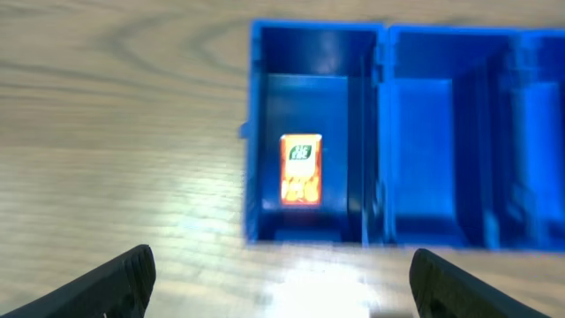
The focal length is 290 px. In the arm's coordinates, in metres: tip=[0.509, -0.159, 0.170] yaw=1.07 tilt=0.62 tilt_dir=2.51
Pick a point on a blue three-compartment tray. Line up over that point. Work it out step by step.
Blue three-compartment tray: pixel (430, 102)
Where the gripper would land: (271, 225)
Offset right in the picture ≈ 0.153 m
Offset up in the picture ≈ 0.122 m
Picture right, in the arm's axes = (cos(yaw), sin(yaw)) = (cos(1.07), sin(1.07)) = (0.480, 0.877)
Picture up, in the arm's axes = (-sin(yaw), cos(yaw)) = (-0.877, 0.480)
Move = offset right × picture right + offset up × picture up = 0.153 × (0.480, 0.877) + 0.122 × (-0.877, 0.480) = (-0.034, 0.193) m
New position = tip + move = (0.509, -0.159) + (-0.034, 0.193) = (0.475, 0.034) m
Distance to move = √((-0.034)² + 0.193²) = 0.196 m
Lined up before moving (within 0.02 m)? 0.196 ≥ 0.02, so no
